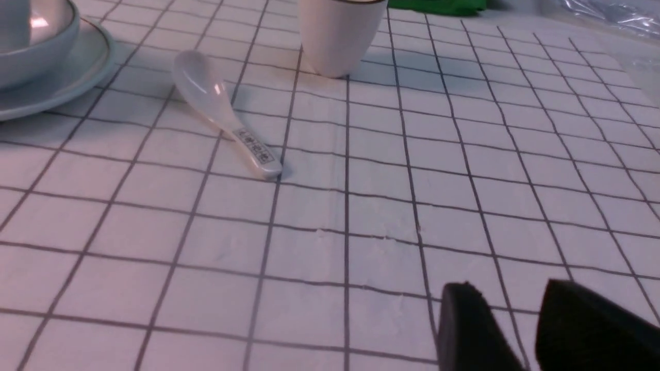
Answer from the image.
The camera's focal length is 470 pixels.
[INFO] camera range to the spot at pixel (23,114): 12 inches
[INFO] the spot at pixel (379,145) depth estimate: 15 inches
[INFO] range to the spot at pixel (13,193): 11 inches
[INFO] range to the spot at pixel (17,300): 9 inches
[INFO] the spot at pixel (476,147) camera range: 15 inches
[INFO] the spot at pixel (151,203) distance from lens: 11 inches
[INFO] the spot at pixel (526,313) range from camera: 11 inches
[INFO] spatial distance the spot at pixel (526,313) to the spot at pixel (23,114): 13 inches
